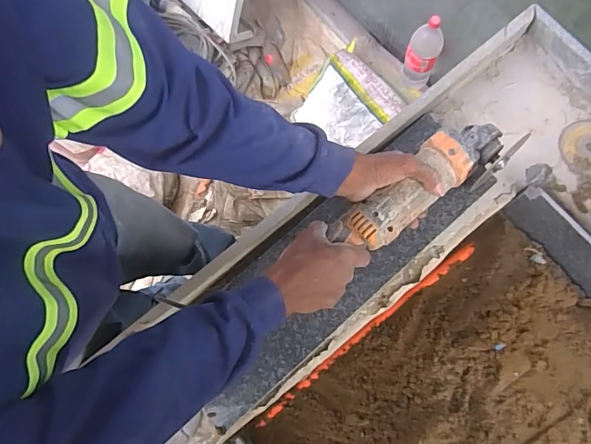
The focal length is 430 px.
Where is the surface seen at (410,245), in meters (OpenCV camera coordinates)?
(0.164, 0.034, 0.599)

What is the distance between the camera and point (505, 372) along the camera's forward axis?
2.057 ft

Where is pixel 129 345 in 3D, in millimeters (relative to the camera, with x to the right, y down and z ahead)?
(-143, 106, 381)

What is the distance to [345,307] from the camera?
58.6 cm

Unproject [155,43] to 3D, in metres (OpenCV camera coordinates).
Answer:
(-0.117, -0.150, 0.369)

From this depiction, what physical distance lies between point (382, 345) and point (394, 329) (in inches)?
1.20

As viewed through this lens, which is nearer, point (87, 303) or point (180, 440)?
point (87, 303)

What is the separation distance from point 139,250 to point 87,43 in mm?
476

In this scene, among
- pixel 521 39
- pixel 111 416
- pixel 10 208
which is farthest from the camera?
pixel 521 39

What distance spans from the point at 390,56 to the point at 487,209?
0.896 m

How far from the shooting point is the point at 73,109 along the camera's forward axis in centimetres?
33.0

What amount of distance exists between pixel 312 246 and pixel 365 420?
0.988 ft

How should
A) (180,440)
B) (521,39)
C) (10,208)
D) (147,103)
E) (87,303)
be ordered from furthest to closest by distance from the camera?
(521,39), (180,440), (87,303), (147,103), (10,208)

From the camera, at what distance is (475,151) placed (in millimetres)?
544

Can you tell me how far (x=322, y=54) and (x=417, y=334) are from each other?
1.244 m

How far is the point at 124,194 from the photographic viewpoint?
2.282ft

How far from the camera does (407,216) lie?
540 mm

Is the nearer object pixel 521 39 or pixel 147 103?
pixel 147 103

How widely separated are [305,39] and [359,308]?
1325 millimetres

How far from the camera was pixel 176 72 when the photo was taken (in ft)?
1.257

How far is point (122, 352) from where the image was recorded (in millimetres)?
374

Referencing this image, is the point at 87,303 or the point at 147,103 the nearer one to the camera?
the point at 147,103

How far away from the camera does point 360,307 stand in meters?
0.588
